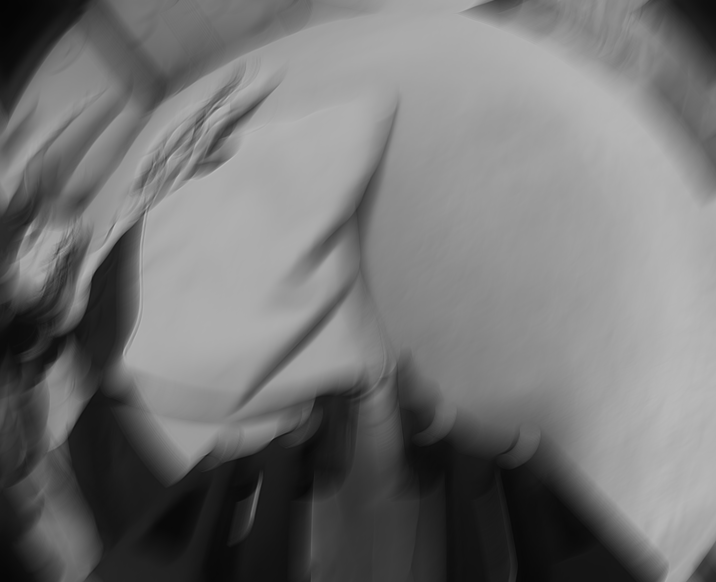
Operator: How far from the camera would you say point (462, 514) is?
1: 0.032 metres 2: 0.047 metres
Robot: 2
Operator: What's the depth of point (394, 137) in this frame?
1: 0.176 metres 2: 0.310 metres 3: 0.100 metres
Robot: 1
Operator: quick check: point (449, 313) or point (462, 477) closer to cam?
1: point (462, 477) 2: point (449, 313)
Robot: 1
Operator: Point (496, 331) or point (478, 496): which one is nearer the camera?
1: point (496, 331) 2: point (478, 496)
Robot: 2
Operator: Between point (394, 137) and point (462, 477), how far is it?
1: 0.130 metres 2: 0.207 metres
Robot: 2
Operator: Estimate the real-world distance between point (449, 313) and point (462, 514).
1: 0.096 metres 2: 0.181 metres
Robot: 1
